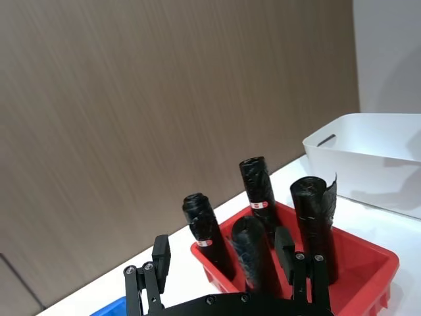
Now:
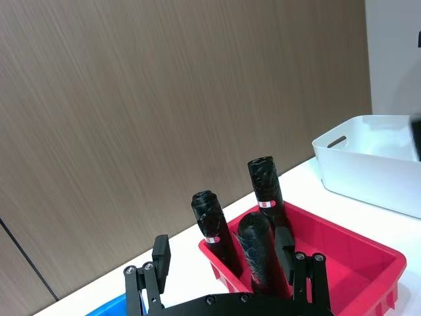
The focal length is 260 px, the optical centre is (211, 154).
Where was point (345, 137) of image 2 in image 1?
[335, 136]
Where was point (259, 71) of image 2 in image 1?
[249, 69]
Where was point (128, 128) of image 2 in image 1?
[116, 129]
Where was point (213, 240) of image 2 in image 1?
[205, 243]
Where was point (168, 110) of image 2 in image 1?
[157, 110]
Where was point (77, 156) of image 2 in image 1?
[63, 159]
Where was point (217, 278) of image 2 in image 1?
[210, 281]
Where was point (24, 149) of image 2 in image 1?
[5, 153]
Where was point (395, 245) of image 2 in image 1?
[387, 245]
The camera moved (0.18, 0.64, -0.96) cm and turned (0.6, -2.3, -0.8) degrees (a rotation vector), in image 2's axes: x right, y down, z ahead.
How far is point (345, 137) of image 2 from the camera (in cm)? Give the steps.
Same point in image 1: (335, 136)
Lens distortion: small
Corrected for the turn = (335, 136) rotated by (-0.6, 2.3, 0.8) degrees = (348, 140)
Shift in x = 348 − 345 = 3 px, too small to triangulate
Estimated depth ≈ 64.8 cm
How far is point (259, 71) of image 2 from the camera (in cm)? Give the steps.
Same point in image 1: (249, 69)
Lens distortion: small
Corrected for the turn = (249, 69) rotated by (-0.6, 2.3, 0.8) degrees = (261, 72)
Shift in x = 261 − 259 = 2 px, too small to triangulate
Estimated depth ≈ 63.2 cm
